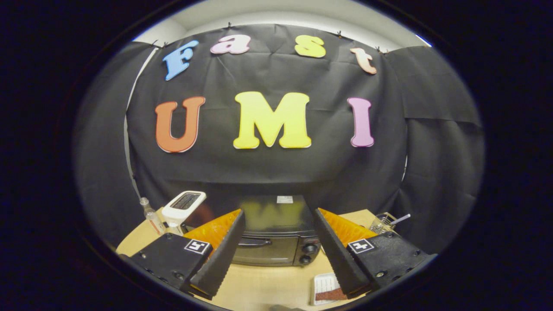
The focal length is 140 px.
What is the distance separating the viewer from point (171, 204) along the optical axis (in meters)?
0.346

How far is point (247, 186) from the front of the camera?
23.69 inches

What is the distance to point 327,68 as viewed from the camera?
0.583 m

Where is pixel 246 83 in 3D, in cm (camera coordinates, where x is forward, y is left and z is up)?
(57.1, 16.8, 41.7)

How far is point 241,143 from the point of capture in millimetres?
596

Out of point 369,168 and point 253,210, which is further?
point 369,168

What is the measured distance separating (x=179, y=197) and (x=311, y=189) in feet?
1.937

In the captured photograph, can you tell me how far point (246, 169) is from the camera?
60.3 cm

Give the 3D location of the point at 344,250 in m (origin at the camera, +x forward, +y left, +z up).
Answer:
(0.063, -0.042, -0.069)

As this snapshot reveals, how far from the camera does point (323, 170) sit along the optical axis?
63.2 centimetres

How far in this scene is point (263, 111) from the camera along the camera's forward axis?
597mm

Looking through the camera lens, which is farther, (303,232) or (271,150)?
(271,150)

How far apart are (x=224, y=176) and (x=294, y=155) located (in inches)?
13.24

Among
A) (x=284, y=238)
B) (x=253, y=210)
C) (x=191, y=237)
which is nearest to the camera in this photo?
(x=191, y=237)

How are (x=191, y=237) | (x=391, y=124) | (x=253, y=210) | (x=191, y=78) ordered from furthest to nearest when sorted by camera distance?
(x=391, y=124), (x=191, y=78), (x=253, y=210), (x=191, y=237)

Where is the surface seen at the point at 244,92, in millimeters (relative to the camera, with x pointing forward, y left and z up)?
(577, 170, 357)

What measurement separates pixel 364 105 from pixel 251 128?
61.2cm

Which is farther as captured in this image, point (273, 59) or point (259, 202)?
point (273, 59)

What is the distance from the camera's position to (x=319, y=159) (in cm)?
62.7

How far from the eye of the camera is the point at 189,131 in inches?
21.72

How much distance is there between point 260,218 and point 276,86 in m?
0.632

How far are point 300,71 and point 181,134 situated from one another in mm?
705

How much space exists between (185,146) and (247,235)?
55.8 centimetres
